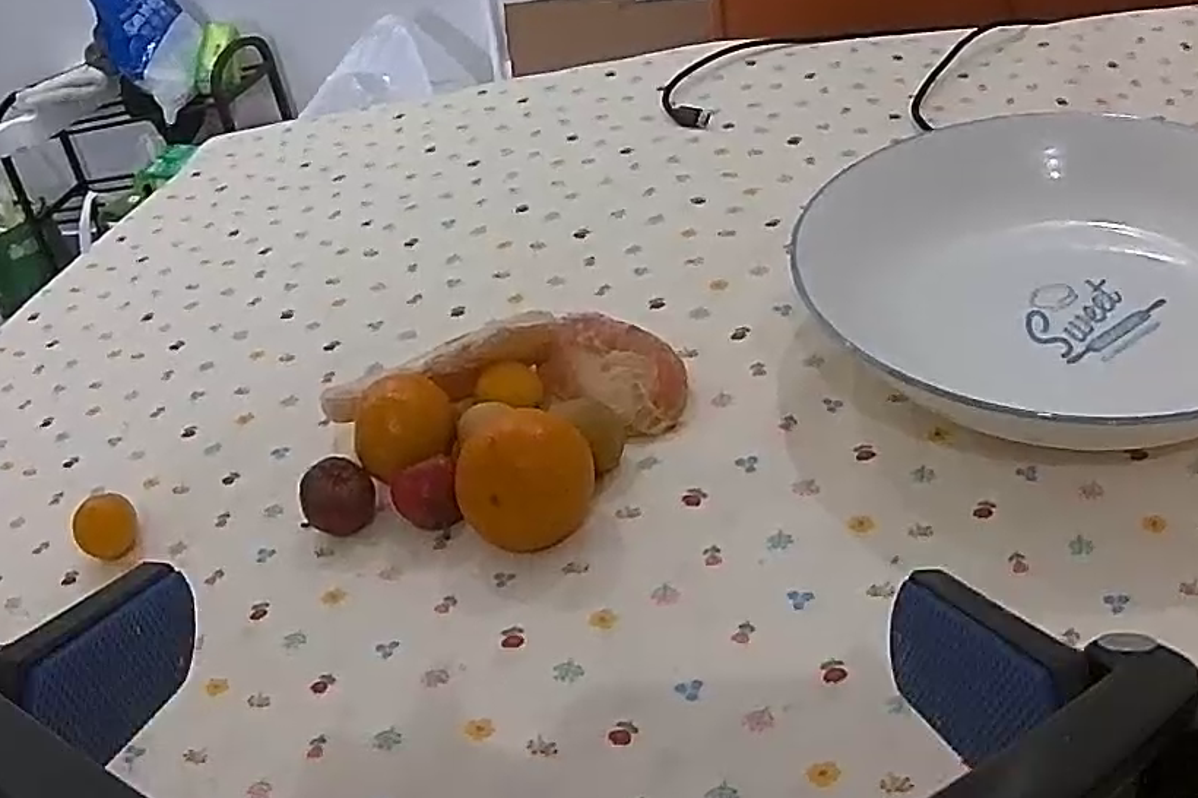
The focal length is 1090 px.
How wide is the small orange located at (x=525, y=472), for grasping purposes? 4.1 centimetres
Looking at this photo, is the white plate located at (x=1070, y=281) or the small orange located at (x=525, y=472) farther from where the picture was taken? the white plate
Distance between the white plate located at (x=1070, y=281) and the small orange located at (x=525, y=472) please 21.7 centimetres
